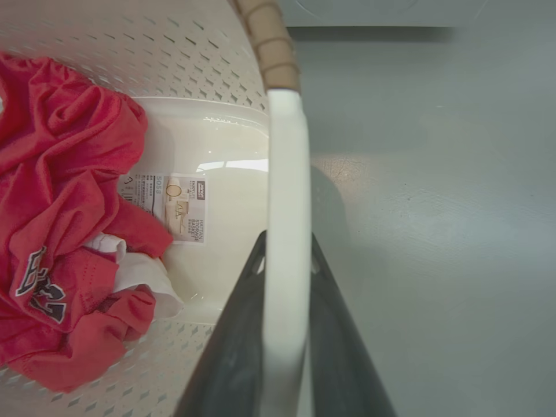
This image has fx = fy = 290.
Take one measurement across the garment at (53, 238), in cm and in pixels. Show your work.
Actual span ≈ 20.8 cm
Edge pixels: (53, 61), (53, 390)
Span in pixels = 390 - 61 = 329 px
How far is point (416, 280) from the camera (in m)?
0.207
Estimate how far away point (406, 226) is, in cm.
20.4
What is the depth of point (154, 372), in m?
0.204
